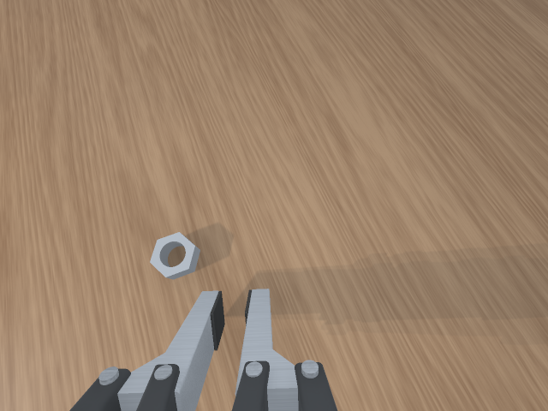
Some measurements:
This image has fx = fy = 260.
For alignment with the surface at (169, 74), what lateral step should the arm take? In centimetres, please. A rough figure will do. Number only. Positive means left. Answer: 6
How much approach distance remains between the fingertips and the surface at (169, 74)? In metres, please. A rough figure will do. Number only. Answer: 0.09
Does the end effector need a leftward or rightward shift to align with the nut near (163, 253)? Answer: left
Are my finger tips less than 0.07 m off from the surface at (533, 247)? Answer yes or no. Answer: No.
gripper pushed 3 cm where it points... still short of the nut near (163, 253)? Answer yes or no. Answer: No.
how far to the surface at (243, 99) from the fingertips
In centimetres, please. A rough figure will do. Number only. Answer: 13
